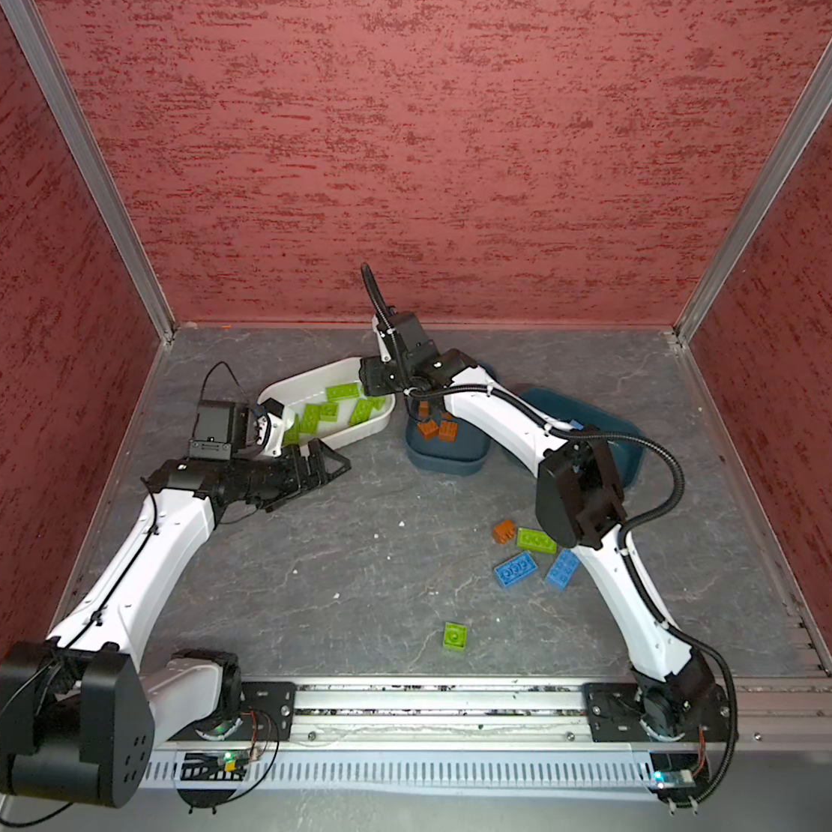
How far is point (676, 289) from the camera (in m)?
1.218
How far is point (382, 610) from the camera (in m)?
0.845
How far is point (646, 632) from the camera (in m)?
0.646
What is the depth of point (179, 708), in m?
0.562
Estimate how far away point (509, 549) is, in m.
0.912
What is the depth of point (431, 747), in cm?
73.8
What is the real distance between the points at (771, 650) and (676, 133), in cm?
84.5
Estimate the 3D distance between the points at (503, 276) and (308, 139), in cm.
48.5
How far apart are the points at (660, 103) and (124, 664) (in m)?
1.045
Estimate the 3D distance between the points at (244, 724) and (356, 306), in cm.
82.4
